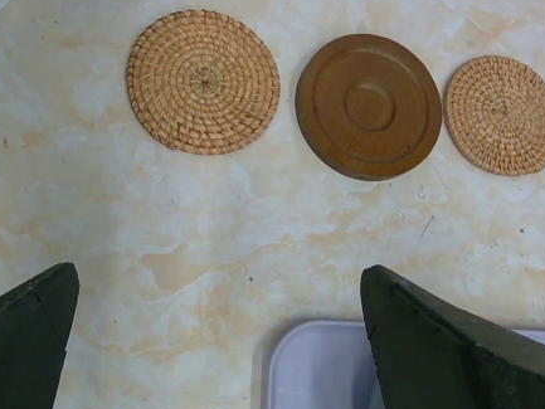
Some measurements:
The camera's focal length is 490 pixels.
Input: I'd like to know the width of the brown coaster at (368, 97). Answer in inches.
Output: 4.2 in
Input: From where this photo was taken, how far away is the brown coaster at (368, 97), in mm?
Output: 355 mm
